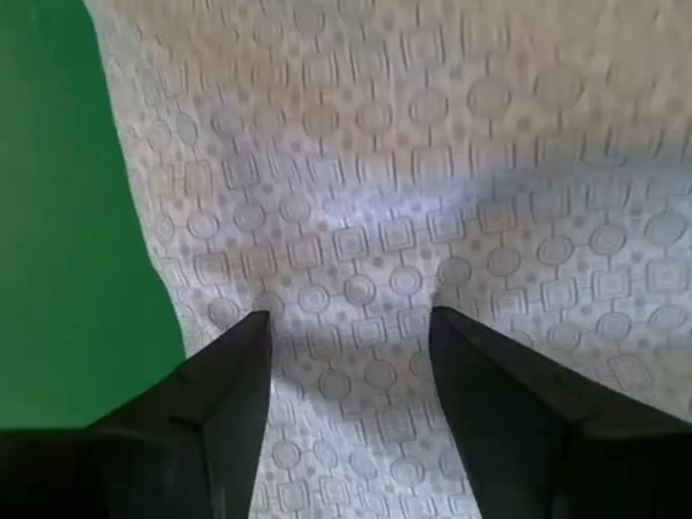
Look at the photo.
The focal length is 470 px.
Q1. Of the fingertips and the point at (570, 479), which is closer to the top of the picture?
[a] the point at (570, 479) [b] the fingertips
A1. [b] the fingertips

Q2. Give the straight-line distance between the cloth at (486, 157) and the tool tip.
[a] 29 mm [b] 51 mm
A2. [b] 51 mm

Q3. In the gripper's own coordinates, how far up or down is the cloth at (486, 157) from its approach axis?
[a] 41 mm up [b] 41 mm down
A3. [a] 41 mm up

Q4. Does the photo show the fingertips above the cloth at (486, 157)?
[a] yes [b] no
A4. [b] no

